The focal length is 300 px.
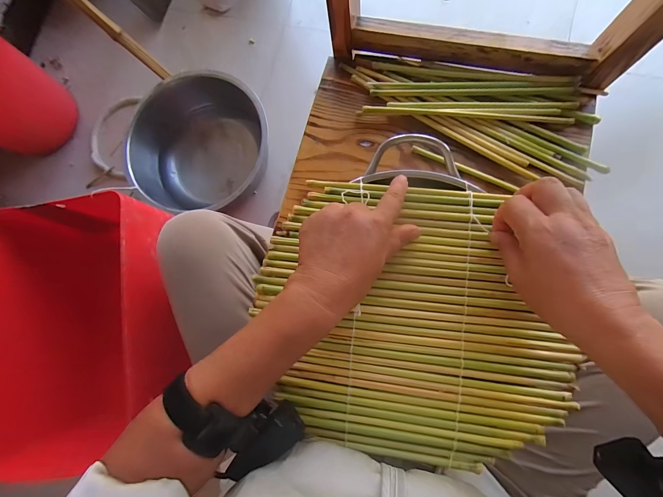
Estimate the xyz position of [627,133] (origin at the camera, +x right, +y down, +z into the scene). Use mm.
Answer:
(832, -325, 854)

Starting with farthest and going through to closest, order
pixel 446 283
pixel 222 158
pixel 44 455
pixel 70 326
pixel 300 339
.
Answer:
1. pixel 222 158
2. pixel 70 326
3. pixel 44 455
4. pixel 446 283
5. pixel 300 339

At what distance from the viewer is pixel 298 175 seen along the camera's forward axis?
0.413m

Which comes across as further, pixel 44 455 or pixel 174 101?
pixel 174 101

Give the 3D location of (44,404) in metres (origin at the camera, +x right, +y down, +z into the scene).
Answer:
(-0.418, 0.227, 0.442)

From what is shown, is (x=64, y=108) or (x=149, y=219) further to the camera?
(x=64, y=108)

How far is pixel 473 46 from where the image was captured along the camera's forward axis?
14.89 inches

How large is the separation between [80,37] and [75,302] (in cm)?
108.8

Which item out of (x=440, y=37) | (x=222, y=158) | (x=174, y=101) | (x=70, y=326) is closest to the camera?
(x=440, y=37)

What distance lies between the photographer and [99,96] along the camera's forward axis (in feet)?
3.516

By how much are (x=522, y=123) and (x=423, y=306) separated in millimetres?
276

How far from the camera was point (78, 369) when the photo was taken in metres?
0.493

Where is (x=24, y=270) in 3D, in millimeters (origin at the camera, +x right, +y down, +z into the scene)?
(-441, 32, 436)

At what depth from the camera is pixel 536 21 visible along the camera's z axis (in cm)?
87.5

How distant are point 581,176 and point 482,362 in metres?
0.269

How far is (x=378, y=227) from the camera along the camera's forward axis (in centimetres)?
26.0

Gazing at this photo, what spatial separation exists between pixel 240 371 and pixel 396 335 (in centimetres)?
15.1

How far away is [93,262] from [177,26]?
975 mm

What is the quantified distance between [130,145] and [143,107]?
107 mm

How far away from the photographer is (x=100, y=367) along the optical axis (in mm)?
525

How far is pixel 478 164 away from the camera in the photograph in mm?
390

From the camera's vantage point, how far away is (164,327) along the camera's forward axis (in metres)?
0.422
